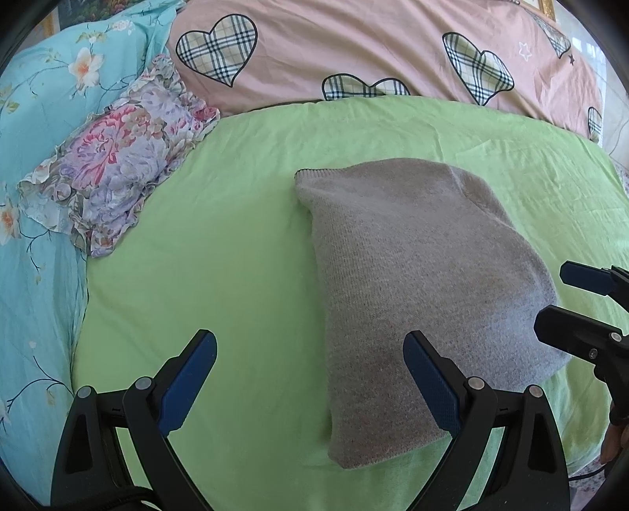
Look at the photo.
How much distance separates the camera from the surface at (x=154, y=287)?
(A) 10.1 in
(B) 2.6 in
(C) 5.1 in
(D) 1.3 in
(A)
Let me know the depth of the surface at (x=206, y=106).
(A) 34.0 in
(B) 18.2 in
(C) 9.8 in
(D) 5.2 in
(B)
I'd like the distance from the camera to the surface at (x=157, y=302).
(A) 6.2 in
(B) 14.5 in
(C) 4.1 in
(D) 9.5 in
(D)
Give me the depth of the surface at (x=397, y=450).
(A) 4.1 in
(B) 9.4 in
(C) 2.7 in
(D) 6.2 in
(A)
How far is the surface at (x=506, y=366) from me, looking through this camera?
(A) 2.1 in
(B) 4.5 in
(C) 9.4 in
(B)
